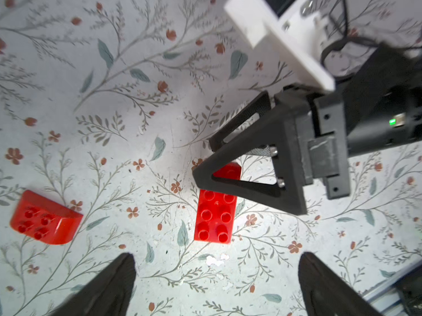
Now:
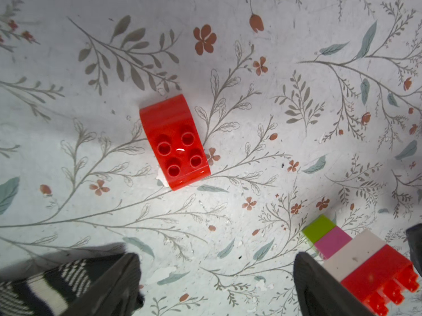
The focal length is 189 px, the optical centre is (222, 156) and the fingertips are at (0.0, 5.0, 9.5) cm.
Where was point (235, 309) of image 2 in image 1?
[209, 294]
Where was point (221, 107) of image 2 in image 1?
[54, 176]
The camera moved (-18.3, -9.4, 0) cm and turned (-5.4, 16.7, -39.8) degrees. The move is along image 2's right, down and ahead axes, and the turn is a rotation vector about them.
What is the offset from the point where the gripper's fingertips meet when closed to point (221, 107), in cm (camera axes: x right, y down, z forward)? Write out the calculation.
Match in image 1: (54, 176)
Lens distortion: small
Corrected for the turn = (54, 176) rotated by (5.4, -16.7, 39.8) degrees = (-38, -21)
Parallax in x = -38 - 221 = -259 px
Pixels from centre = -38 - 222 = -260 px
Depth = (focal length · move right - pixels from centre · move ahead) / parallax = (189 · (-18.3) - (-260) · 0) / (-259) = (-3458.7 - 0) / (-259) = -3458.7 / (-259) = 13.4 cm
Right of the camera ≈ -0.1 cm
Down from the camera ≈ -3.3 cm
From the fingertips = (right, down, depth) - fingertips = (-0.1, -3.3, 13.4) - (0.0, 5.0, 9.5) = (-0.1, -8.3, 3.9) cm
Between the fingers? no
